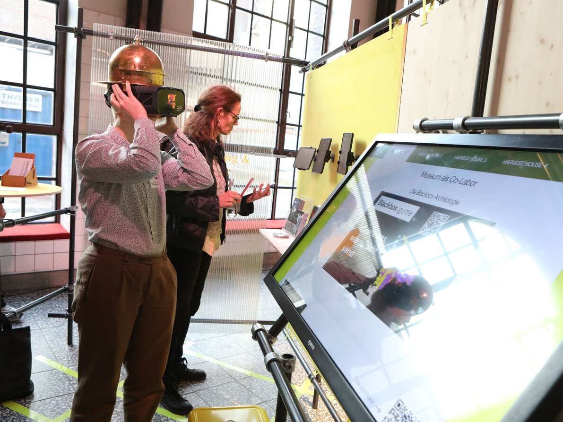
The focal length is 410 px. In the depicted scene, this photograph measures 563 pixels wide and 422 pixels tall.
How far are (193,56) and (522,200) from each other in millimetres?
2885

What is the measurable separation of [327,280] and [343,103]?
1.95 metres

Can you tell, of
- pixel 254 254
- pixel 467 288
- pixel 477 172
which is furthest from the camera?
pixel 254 254

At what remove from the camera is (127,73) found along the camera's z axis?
5.15ft

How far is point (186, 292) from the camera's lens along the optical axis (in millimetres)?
2232

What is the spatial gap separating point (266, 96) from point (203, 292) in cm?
161

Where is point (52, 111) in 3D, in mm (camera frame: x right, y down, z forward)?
(-2220, -969, 4096)

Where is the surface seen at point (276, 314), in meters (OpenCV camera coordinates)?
(-0.04, 0.95, 3.80)

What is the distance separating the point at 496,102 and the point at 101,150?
4.17 ft

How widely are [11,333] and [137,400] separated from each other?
948 mm

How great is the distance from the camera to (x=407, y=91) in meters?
1.77

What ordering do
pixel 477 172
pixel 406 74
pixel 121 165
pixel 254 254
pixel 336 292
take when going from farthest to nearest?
1. pixel 254 254
2. pixel 406 74
3. pixel 121 165
4. pixel 336 292
5. pixel 477 172

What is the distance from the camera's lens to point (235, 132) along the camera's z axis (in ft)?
10.3

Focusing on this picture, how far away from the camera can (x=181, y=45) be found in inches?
116

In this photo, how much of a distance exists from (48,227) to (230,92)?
290cm

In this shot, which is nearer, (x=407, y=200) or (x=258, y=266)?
(x=407, y=200)

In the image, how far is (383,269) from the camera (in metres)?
0.72

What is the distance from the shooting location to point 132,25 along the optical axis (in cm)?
380

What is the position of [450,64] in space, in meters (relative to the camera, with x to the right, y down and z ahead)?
(0.59, -0.52, 1.44)

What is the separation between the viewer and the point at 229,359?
9.33 ft

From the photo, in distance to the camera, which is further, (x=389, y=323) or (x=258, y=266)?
(x=258, y=266)

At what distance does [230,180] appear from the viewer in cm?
275

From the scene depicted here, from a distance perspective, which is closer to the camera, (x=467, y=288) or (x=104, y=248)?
(x=467, y=288)
